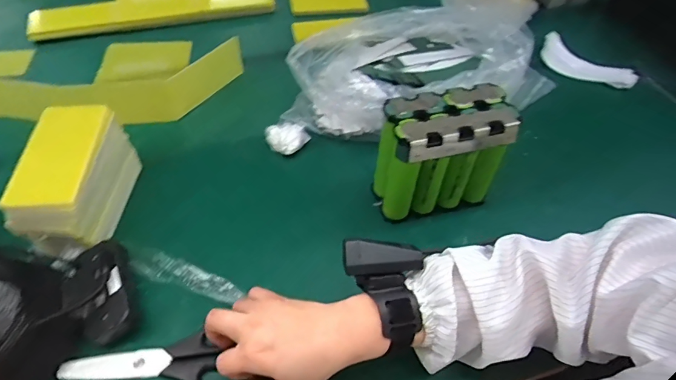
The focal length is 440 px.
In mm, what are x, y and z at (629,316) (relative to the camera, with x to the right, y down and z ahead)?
(217, 94, 326)

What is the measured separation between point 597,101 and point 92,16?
882mm

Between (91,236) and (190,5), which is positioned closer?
(91,236)

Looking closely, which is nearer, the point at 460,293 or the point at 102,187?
the point at 460,293

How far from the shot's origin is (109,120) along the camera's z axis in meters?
0.498

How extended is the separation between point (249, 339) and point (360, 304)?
0.098m

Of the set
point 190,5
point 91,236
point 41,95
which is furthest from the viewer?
point 190,5

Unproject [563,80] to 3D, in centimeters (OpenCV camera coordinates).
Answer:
(39.8, -19.4, 77.4)

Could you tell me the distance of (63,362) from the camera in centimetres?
41.9

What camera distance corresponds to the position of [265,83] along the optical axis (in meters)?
0.727

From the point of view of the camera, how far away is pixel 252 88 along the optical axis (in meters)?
0.719

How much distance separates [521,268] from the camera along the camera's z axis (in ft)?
1.228

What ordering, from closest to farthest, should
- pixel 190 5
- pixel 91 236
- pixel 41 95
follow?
pixel 91 236 < pixel 41 95 < pixel 190 5

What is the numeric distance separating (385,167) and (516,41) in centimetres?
38.0

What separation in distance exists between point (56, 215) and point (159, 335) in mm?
154

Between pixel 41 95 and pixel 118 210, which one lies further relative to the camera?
pixel 41 95

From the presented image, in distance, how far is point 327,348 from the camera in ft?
1.195

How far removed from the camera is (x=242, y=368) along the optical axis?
37.2 centimetres

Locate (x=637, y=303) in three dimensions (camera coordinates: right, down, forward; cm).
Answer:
(21.8, 8.3, 32.0)

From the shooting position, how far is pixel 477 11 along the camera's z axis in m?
0.670

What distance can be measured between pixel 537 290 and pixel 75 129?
476 millimetres

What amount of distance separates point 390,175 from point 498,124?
0.132 metres

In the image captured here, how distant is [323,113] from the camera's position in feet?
2.056
